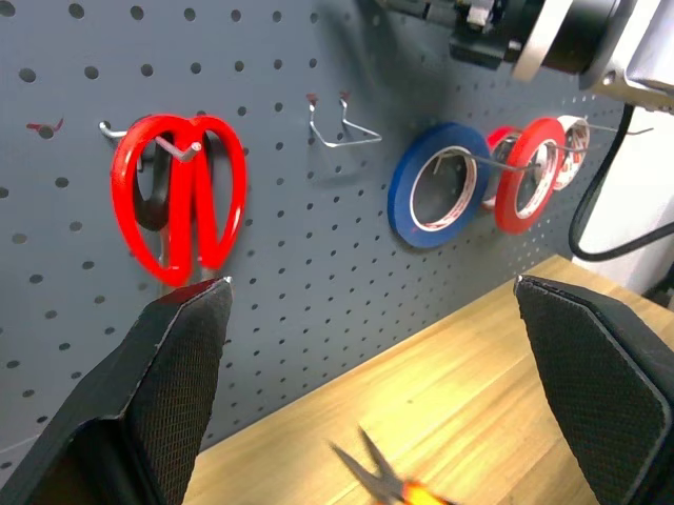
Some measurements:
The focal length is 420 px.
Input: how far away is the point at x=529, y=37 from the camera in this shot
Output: The depth is 0.197 m.
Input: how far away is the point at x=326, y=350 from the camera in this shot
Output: The depth is 0.403 m.
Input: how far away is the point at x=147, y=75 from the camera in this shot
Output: The depth is 0.206 m.
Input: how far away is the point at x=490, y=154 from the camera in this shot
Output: The depth is 0.385 m.
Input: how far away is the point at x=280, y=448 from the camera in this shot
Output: The depth is 0.364 m.
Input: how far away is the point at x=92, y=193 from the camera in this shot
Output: The depth is 0.212 m.
